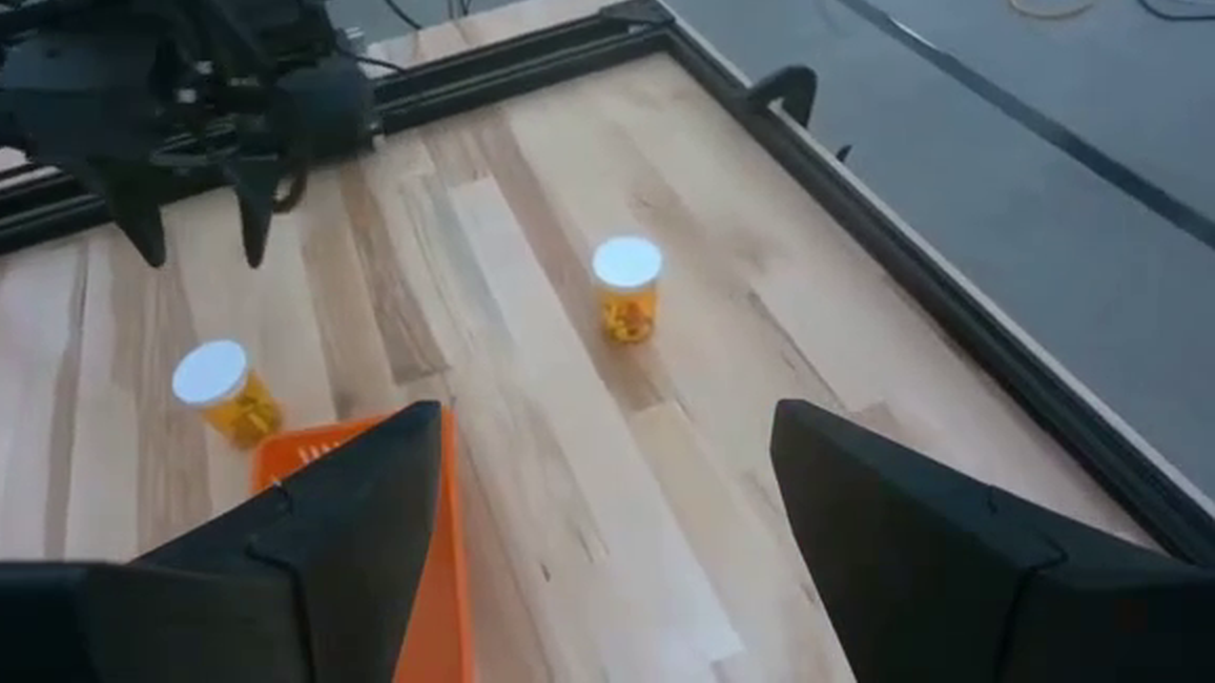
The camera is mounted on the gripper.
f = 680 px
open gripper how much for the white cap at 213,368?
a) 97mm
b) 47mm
b)

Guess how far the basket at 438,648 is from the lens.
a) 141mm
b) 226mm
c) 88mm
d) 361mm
d)

